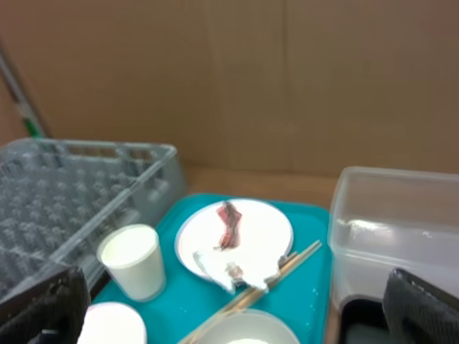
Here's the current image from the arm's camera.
To line the gripper up with the white bowl at (x=249, y=328) in its own frame, it must move 9.3 inches down.
To line the gripper up with the chopstick at (x=251, y=294) in its own frame, it must move 10.1 inches down.
The white bowl at (x=249, y=328) lies at roughly 13.7 inches from the camera.
